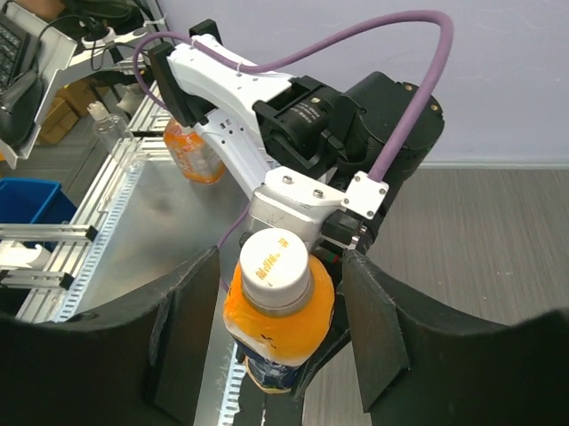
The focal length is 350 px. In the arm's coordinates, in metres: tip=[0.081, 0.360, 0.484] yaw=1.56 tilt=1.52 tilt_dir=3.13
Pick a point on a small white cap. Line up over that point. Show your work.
Small white cap: at (273, 257)
Going straight down, the gripper lands at: (279, 254)
Error right in the picture ≈ -0.002 m
Error up in the picture ≈ -0.004 m
Picture right, in the arm's axes = (cos(yaw), sin(yaw)) = (cos(1.56), sin(1.56)) = (0.011, 1.000)
Picture up, in the arm's axes = (-sin(yaw), cos(yaw)) = (-1.000, 0.011)
Move = error right × picture right + error up × picture up = -0.002 × (0.011, 1.000) + (-0.004) × (-1.000, 0.011) = (0.004, -0.002) m
New position = tip + move = (0.081, 0.360) + (0.004, -0.002) = (0.085, 0.358) m
Length of the move = √(0.004² + (-0.002)²) = 0.004 m
Lined up before the move (within 0.02 m)? 0.004 < 0.02, so yes
